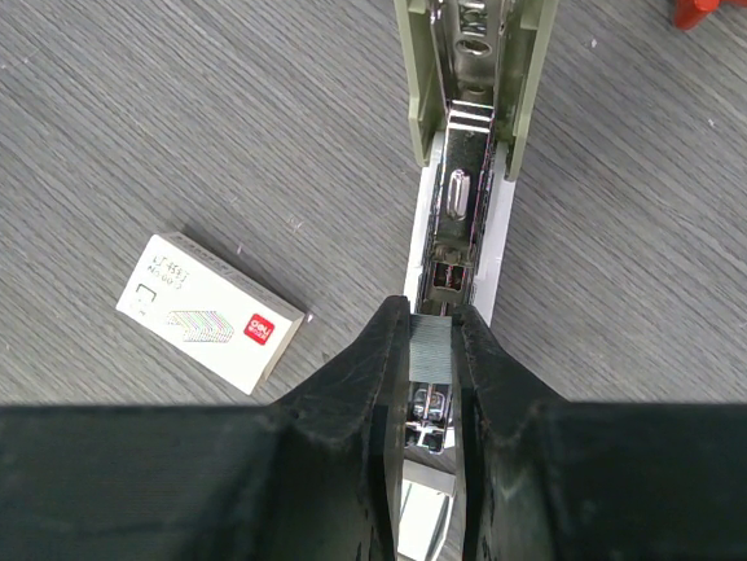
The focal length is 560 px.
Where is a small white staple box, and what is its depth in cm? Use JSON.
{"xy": [200, 305], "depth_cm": 18.4}
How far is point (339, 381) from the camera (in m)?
0.09
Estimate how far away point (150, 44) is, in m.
0.19
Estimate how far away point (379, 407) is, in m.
0.08
